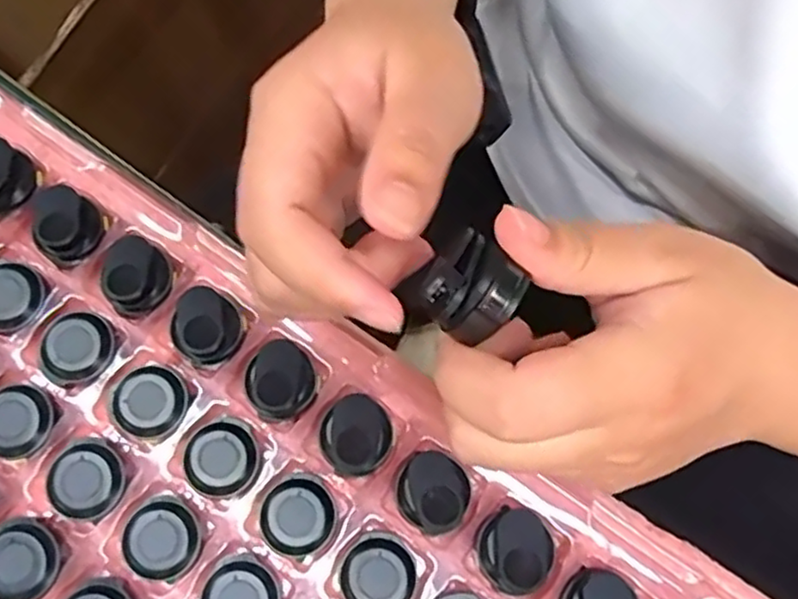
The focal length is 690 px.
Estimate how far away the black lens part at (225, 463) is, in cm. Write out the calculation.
Edge pixels: (220, 422), (220, 496)
Actual size ~ 2.9 cm
Size in the image = 496 - 422 = 74 px
Distance from the camera = focal length * actual size / size in the image = 690 * 2.9 / 74 = 27.0 cm
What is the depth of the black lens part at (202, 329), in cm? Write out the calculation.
Edge pixels: (204, 286), (204, 364)
Actual size ~ 3.1 cm
Size in the image = 364 - 286 = 78 px
Distance from the camera = focal length * actual size / size in the image = 690 * 3.1 / 78 = 27.4 cm
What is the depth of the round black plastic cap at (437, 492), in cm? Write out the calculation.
Edge pixels: (433, 450), (433, 535)
Actual size ~ 3.2 cm
Size in the image = 535 - 450 = 85 px
Distance from the camera = focal length * actual size / size in the image = 690 * 3.2 / 85 = 26.0 cm
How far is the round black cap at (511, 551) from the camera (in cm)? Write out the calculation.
Edge pixels: (516, 507), (516, 595)
Actual size ~ 3.3 cm
Size in the image = 595 - 507 = 88 px
Distance from the camera = focal length * actual size / size in the image = 690 * 3.3 / 88 = 25.9 cm
